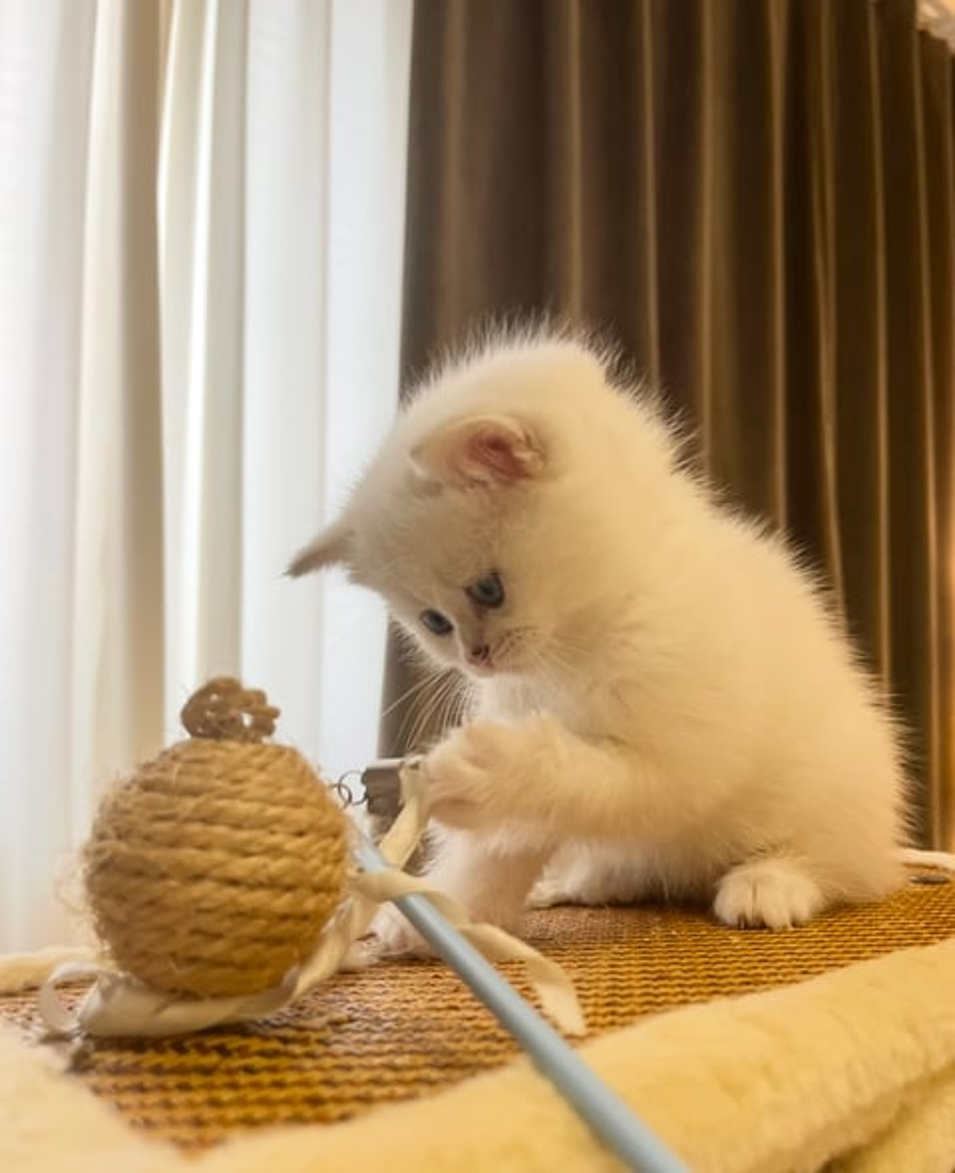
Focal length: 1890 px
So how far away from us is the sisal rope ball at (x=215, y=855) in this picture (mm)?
Seen from the camera, the sisal rope ball at (x=215, y=855) lies at a depth of 382 mm.
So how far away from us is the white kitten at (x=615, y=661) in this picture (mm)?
Seen from the camera, the white kitten at (x=615, y=661) lies at a depth of 519 mm.
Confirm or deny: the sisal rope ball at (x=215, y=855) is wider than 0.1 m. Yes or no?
no
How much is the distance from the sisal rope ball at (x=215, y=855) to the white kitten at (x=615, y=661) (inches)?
The white kitten at (x=615, y=661) lies at a distance from the sisal rope ball at (x=215, y=855) of about 6.6 in.
